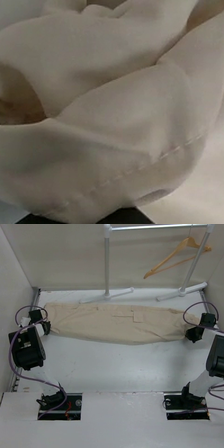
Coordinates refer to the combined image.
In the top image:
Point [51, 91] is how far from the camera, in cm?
approx. 11.8 centimeters

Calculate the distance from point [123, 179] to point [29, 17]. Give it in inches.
approx. 2.1 inches

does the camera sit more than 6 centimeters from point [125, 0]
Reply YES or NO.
YES

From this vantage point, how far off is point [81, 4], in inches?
approx. 5.0 inches

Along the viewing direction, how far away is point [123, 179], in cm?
approx. 11.3 centimeters

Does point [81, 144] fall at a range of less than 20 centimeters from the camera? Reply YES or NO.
YES

